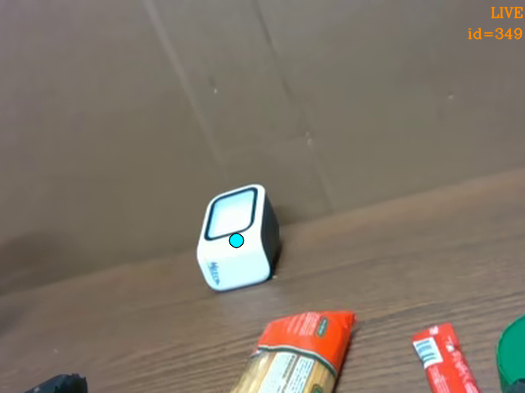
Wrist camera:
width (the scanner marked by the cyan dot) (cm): 11.5
